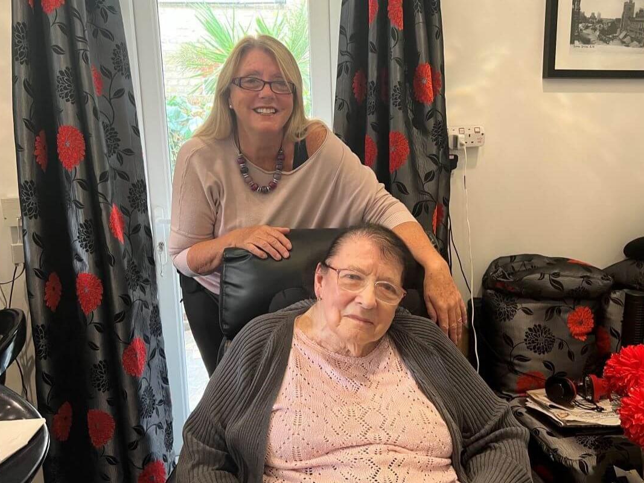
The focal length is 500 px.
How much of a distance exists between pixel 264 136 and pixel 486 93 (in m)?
0.97

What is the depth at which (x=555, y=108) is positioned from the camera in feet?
6.59

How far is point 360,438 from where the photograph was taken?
1080mm

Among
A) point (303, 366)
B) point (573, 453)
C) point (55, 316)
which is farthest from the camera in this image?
point (55, 316)

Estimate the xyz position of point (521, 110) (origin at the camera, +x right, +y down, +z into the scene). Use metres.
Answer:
(0.81, -0.53, 1.99)

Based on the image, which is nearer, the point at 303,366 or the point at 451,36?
the point at 303,366

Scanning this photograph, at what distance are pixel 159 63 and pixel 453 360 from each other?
1545 mm

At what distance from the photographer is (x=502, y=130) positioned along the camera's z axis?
1998mm

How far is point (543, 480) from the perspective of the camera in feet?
5.11

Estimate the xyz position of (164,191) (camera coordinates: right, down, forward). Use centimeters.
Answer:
(-63, -20, 202)

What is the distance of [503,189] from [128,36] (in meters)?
1.59

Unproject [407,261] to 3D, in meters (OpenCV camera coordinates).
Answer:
(0.21, 0.05, 1.20)

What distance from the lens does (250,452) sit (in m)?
1.07

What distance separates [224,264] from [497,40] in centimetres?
141

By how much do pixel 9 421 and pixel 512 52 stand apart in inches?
78.5

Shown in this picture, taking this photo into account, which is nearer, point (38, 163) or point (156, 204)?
point (38, 163)

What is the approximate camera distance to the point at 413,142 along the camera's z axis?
5.96 feet

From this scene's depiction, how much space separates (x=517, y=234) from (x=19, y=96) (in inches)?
74.4

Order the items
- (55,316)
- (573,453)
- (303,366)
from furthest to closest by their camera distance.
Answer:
(55,316) → (573,453) → (303,366)

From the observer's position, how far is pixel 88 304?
1677mm

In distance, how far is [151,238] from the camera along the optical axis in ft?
5.95

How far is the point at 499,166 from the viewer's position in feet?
6.64
